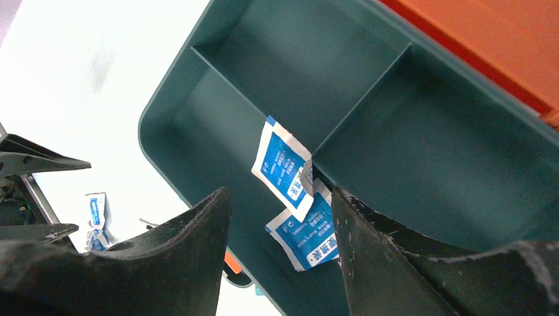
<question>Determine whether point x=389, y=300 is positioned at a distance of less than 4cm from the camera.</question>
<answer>No.</answer>
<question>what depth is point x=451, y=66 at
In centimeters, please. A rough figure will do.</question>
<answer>Point x=451, y=66 sits about 13cm away.</answer>
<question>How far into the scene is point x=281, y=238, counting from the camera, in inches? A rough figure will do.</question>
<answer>Around 7in.</answer>
